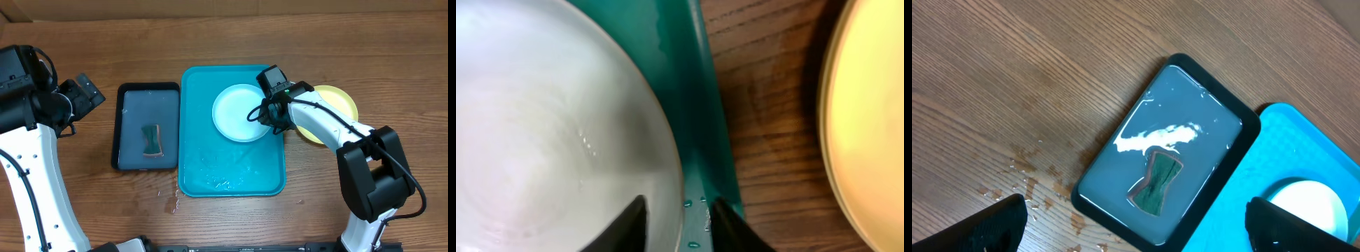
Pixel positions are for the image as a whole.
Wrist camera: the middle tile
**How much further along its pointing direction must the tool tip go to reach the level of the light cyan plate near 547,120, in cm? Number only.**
2.8

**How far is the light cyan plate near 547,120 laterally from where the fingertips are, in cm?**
6.3 left

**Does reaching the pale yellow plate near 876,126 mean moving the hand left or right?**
right

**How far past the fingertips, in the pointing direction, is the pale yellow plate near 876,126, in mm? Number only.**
19

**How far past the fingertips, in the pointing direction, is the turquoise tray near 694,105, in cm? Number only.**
3.0

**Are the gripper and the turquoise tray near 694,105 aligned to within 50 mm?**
yes

